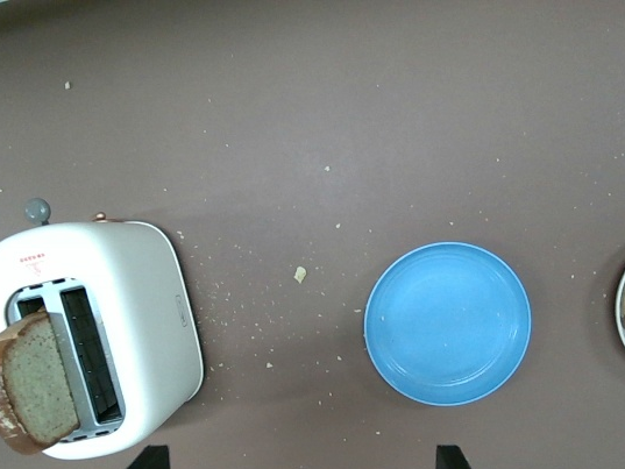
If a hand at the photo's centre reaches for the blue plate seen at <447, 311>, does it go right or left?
right
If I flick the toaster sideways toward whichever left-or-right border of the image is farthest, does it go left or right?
right
